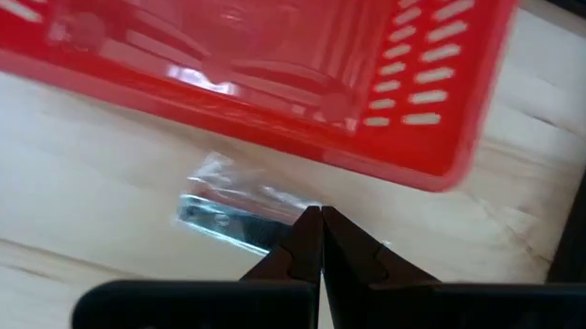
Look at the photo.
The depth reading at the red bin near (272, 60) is 4.8 inches.
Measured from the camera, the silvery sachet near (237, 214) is 4.9 inches away.
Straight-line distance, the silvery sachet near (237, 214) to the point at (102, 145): 2.3 inches.
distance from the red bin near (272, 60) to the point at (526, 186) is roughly 5.1 inches
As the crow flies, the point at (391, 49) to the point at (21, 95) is 5.6 inches.
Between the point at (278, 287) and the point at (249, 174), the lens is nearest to the point at (278, 287).
